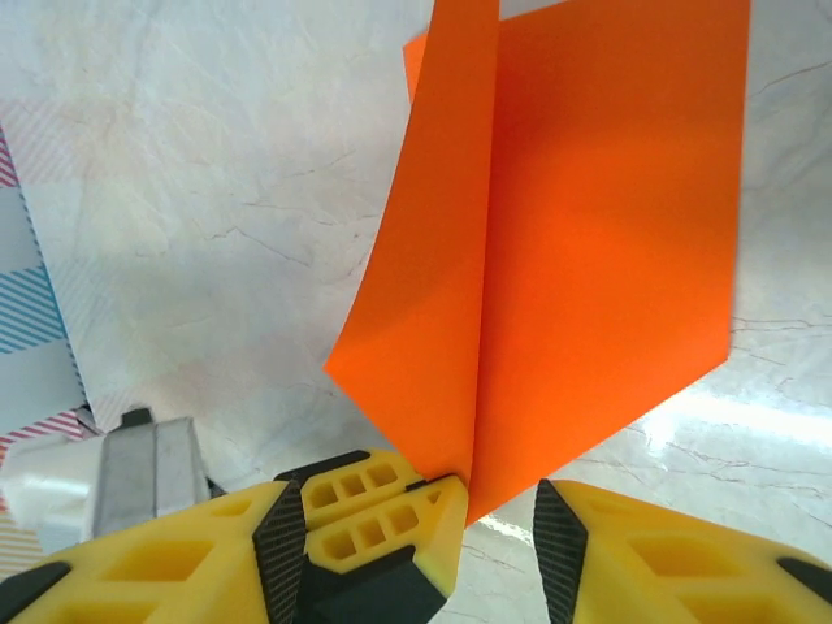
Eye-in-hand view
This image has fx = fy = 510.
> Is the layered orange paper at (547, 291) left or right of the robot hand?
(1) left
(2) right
(2)
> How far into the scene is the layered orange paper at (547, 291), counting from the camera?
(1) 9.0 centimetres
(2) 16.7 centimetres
(2)
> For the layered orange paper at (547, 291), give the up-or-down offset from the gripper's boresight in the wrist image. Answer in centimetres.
0.5 centimetres up
